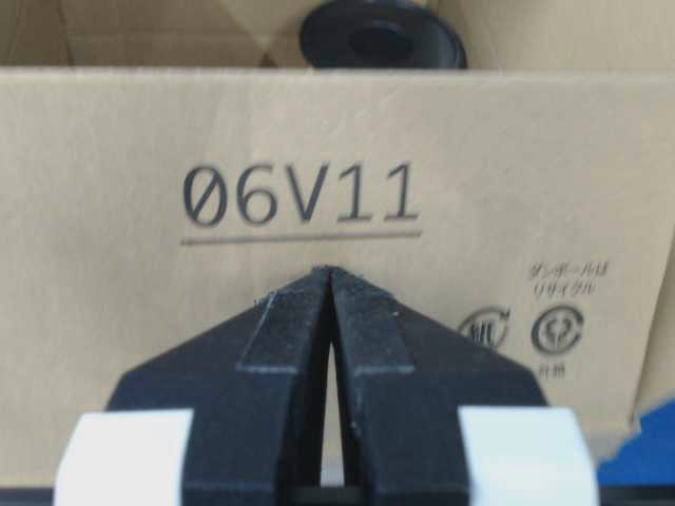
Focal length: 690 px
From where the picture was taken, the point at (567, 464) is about 8 centimetres away.
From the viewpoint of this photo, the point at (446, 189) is 16 centimetres away.
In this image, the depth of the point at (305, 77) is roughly 14 centimetres.
